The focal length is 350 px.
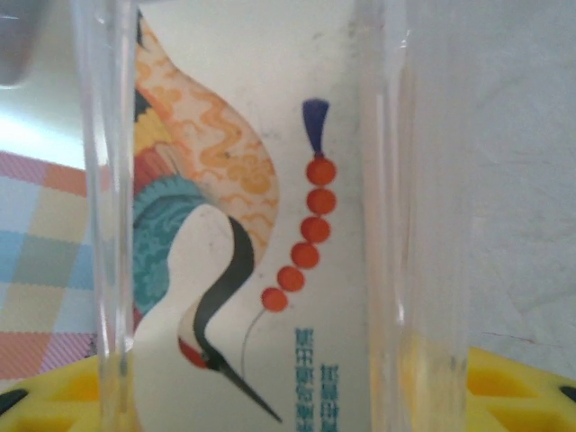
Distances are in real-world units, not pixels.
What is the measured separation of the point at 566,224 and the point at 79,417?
9.83 inches

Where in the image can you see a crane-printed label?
[244,226]

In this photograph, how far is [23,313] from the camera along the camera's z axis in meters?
0.62

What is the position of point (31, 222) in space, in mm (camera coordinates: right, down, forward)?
(-439, 10, 609)

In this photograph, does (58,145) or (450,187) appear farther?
(58,145)

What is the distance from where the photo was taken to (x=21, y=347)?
24.84 inches

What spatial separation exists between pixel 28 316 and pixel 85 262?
0.13 metres

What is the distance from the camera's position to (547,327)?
0.20 metres

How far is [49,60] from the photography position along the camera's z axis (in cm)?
23.7

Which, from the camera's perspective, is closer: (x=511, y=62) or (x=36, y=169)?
(x=511, y=62)

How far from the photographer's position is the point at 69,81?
0.25 m

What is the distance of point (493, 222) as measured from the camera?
23.3 cm

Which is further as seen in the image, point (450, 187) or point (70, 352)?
point (70, 352)

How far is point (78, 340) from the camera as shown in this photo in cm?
69.2

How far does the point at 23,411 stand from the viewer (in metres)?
0.06

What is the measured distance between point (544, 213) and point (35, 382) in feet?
0.84

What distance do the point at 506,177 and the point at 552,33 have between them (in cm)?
10.2

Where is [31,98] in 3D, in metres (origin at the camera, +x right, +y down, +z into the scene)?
(-0.177, -0.084, 0.246)
